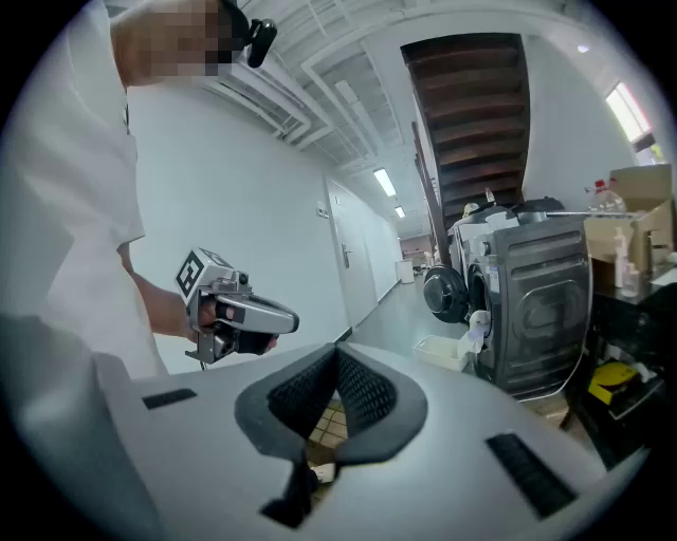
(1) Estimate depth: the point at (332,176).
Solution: ~2167 millimeters
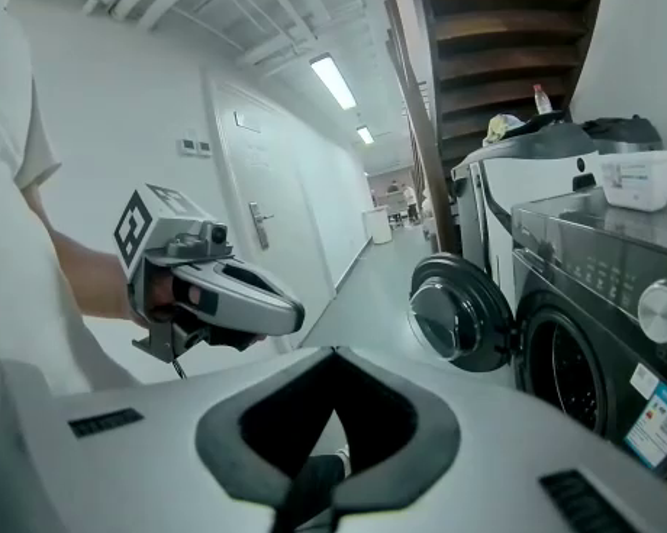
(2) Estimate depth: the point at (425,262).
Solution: ~794 millimeters
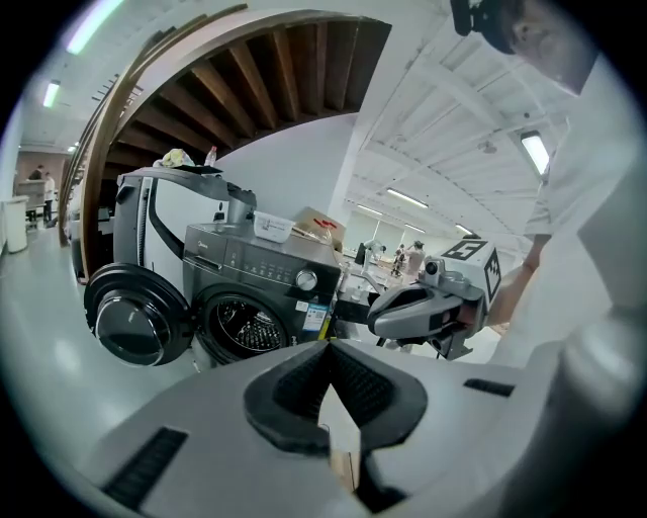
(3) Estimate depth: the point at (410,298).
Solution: ~186 millimeters
